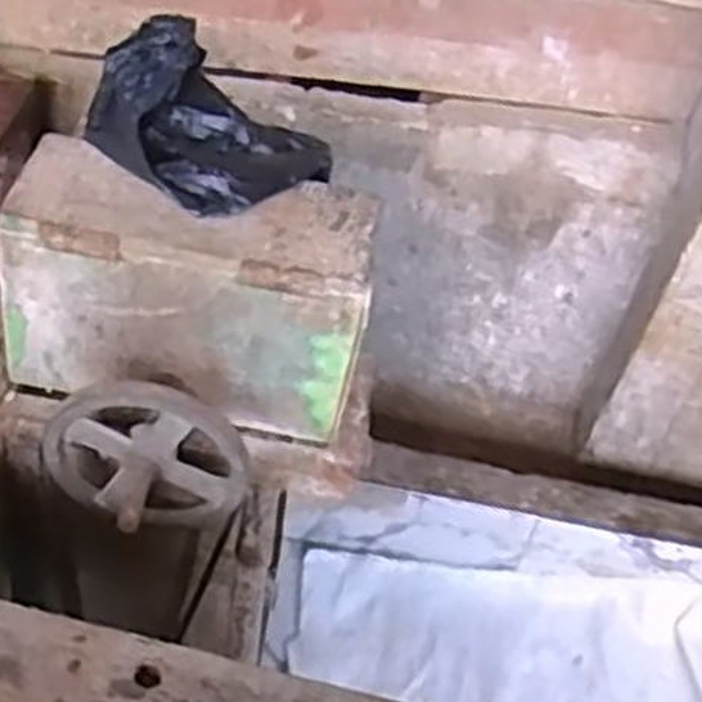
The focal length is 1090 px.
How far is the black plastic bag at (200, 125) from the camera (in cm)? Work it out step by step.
Endpoints: (149, 17), (326, 182)
True span ≈ 23.5 cm
Span in pixels = √((326 - 149)² + (182 - 17)²) = 242 px
Depth = focal length · true span / span in pixels = 1090 · 23.5 / 242 = 105.8 cm
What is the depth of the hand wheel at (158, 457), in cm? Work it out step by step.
Endpoints: (40, 456), (247, 456)
True span ≈ 19.6 cm
Span in pixels = 247 - 40 = 207 px
Depth = focal length · true span / span in pixels = 1090 · 19.6 / 207 = 103.2 cm
